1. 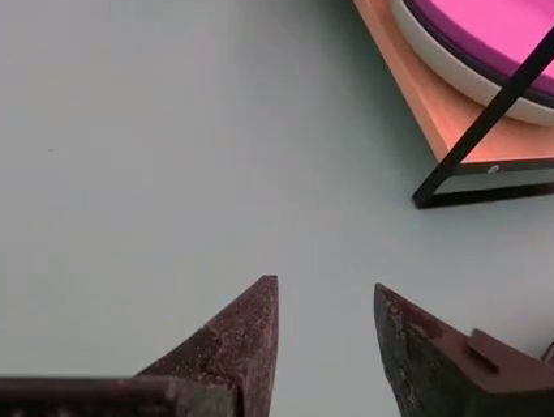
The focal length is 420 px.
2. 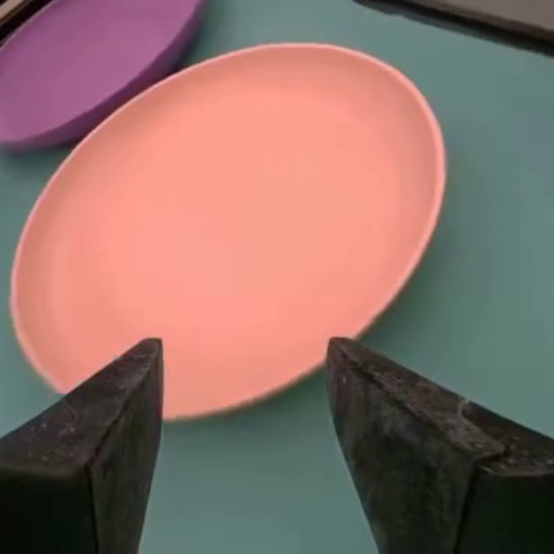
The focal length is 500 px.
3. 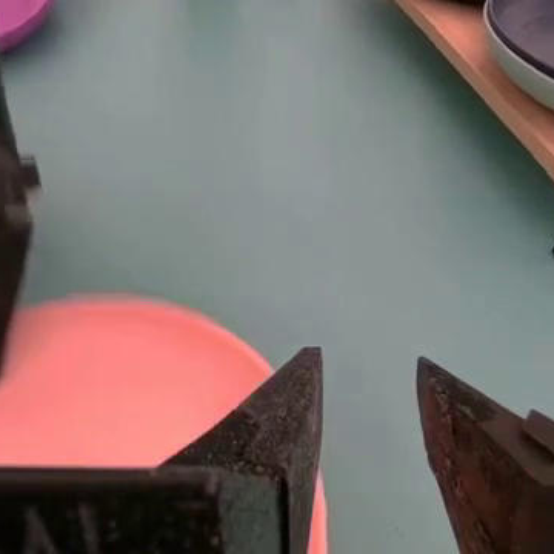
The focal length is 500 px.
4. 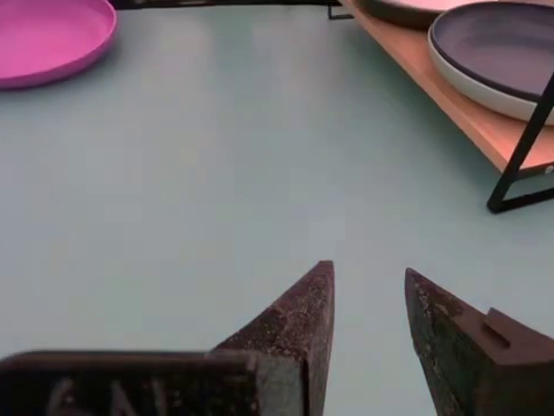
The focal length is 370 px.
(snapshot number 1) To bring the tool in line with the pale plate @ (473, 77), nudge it right.
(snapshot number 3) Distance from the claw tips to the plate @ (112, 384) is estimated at 14.8 cm.
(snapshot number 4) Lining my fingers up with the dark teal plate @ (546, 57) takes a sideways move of 20.2 cm to the right.
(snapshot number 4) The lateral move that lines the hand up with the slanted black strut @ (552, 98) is 13.1 cm to the right.
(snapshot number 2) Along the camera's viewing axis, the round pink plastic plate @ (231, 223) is 23.7 cm out.
